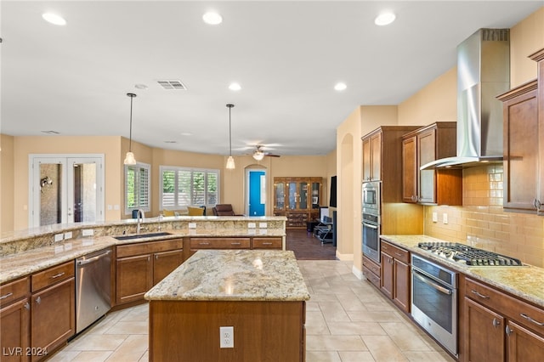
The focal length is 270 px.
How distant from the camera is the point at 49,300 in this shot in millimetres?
2453

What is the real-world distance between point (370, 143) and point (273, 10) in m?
2.67

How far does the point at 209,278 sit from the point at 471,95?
2.80 m

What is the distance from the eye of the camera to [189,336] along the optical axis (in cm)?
165

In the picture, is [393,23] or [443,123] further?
[443,123]

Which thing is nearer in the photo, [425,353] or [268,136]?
[425,353]

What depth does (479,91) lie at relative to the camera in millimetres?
2477

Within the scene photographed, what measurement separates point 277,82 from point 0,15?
2.63 meters

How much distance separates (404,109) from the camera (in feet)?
14.5

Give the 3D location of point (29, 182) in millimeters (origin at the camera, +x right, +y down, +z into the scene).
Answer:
(-6018, 32, 6785)

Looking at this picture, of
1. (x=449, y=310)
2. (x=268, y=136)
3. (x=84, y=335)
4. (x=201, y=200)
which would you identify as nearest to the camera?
(x=449, y=310)

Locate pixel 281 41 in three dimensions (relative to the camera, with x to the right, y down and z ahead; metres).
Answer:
(0.09, -1.31, 2.57)

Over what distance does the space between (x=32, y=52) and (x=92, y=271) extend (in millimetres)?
2345

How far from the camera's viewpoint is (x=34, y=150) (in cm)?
682

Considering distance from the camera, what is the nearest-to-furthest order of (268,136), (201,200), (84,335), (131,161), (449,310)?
(449,310) < (84,335) < (131,161) < (268,136) < (201,200)

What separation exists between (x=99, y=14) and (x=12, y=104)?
3.59 metres

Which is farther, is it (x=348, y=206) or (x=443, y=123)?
(x=348, y=206)

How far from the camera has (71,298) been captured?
273 centimetres

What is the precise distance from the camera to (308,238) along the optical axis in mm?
8617

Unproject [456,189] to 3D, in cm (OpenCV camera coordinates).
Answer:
(202, 10, 300)

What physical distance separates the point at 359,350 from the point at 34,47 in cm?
430

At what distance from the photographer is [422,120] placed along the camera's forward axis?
3889 mm

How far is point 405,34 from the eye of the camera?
248 centimetres
